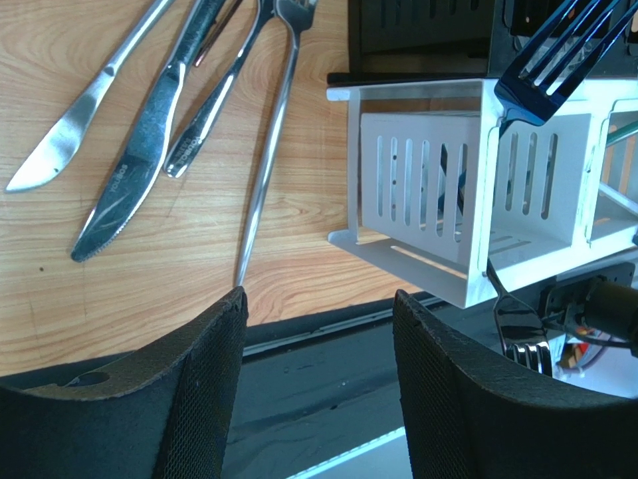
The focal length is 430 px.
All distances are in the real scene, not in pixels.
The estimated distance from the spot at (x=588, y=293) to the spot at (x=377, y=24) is 0.44 metres.
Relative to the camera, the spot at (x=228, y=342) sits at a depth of 0.12 metres.
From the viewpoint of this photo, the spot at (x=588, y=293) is 0.52 metres away.
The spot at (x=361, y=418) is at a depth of 0.38 metres.
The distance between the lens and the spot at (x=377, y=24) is 0.25 metres.
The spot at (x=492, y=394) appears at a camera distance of 0.06 metres.
